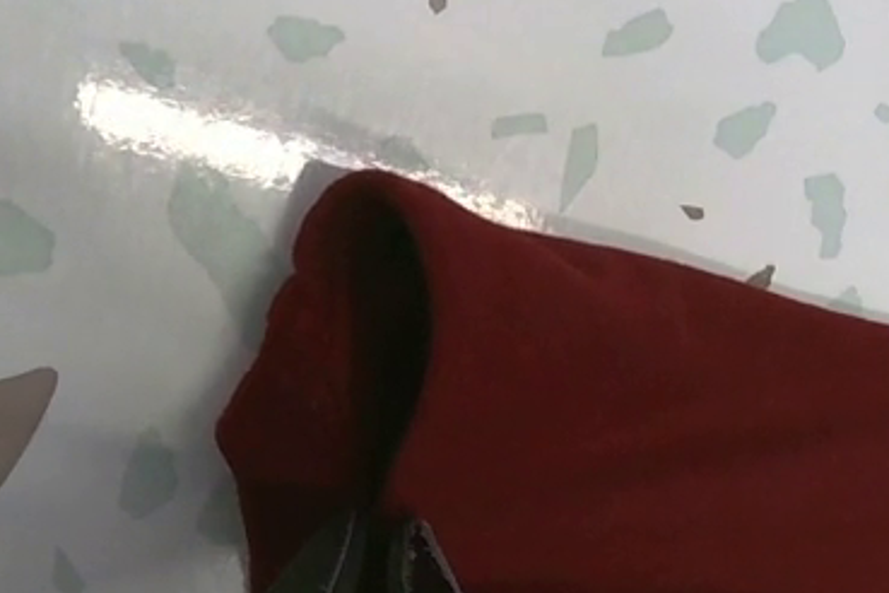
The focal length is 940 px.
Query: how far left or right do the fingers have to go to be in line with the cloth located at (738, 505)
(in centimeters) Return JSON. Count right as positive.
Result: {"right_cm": 7.2}
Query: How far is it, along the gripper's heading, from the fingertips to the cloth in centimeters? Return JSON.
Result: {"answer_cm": 2.9}
